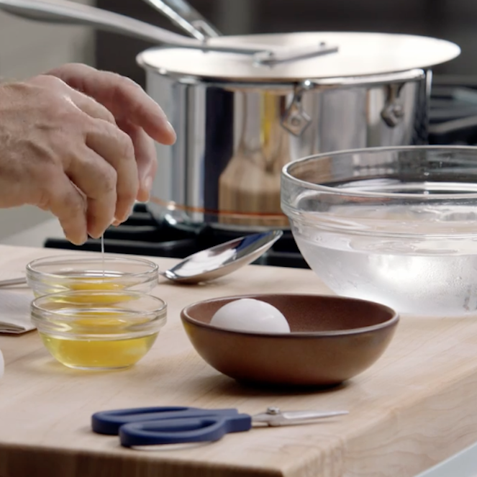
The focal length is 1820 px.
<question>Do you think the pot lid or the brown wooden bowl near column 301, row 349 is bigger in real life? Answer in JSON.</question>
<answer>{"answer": "pot lid"}</answer>
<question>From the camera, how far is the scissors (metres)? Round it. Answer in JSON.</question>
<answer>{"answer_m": 1.0}</answer>
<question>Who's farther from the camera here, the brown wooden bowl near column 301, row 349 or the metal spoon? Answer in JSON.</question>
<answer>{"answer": "metal spoon"}</answer>
